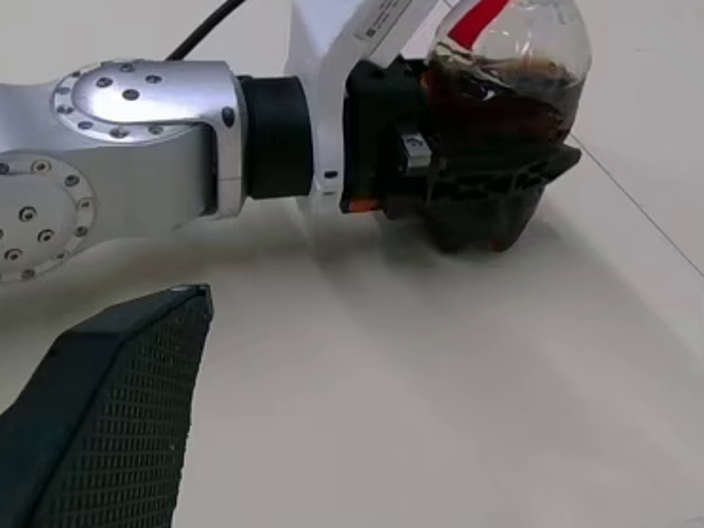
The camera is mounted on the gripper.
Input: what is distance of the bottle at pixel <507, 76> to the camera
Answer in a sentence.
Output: Relative to the camera, the bottle at pixel <507, 76> sits at a depth of 28.6 cm.
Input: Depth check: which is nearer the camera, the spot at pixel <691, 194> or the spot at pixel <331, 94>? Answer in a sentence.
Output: Between the spot at pixel <691, 194> and the spot at pixel <331, 94>, the lens is nearest to the spot at pixel <331, 94>.
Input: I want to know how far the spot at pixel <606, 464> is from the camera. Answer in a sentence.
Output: The picture puts the spot at pixel <606, 464> at a depth of 27.6 cm.
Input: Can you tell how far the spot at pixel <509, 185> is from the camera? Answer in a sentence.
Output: The distance from the camera to the spot at pixel <509, 185> is 31.2 cm.
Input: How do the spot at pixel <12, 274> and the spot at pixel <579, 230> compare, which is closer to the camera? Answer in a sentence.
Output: Comparing how far the spot at pixel <12, 274> and the spot at pixel <579, 230> are from the camera, the nearer is the spot at pixel <12, 274>.
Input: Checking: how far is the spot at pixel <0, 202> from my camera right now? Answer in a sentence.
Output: The spot at pixel <0, 202> appears at a camera distance of 23.9 cm.
